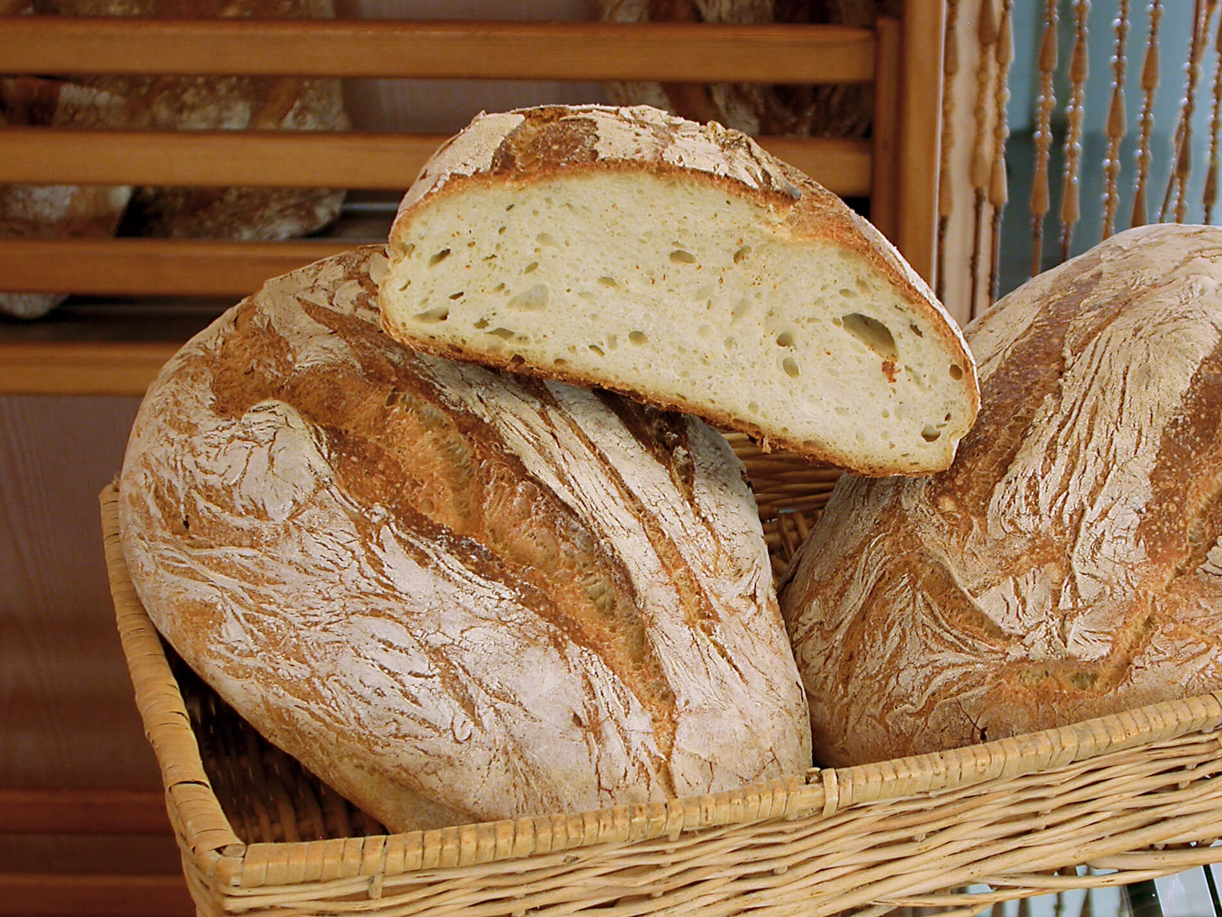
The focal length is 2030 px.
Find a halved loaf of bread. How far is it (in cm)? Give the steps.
Position in the image: (678, 286)
Endpoints: (407, 194), (976, 387)
Apparent span = √((976 - 407)² + (387 - 194)²) = 601 px
True span ≈ 22.5 cm
Depth = focal length · true span / apparent span = 2030 · 22.5 / 601 = 76.0 cm
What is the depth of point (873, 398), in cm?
79.1
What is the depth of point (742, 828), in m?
0.705
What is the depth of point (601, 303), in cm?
76.1
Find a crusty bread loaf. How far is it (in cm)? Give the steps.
Position in the image: (452, 569)
Endpoints: (137, 417), (808, 738)
Apparent span = √((808 - 137)² + (738 - 417)²) = 744 px
True span ≈ 28.6 cm
Depth = focal length · true span / apparent span = 2030 · 28.6 / 744 = 78.0 cm
